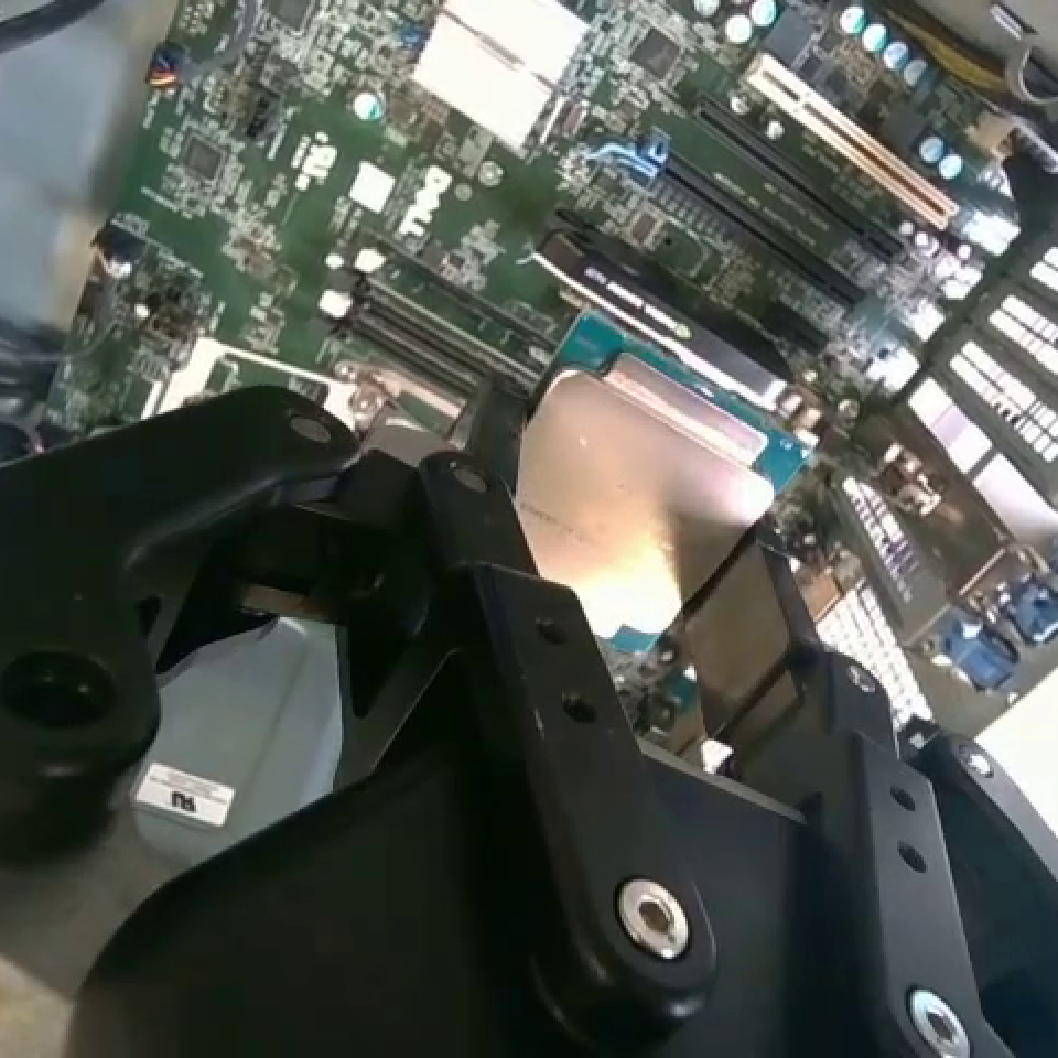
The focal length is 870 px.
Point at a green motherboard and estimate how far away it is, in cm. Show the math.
Pixel: (285, 199)
Endpoints: (116, 217), (898, 202)
Apparent size = sqrt((898 - 116)^2 + (217 - 202)^2) = 782 px
Real size ≈ 27.8 cm
Distance from the camera = focal length * real size / apparent size = 870 * 27.8 / 782 = 30.9 cm
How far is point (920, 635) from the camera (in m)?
0.277
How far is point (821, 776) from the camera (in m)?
0.097
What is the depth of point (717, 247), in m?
0.316
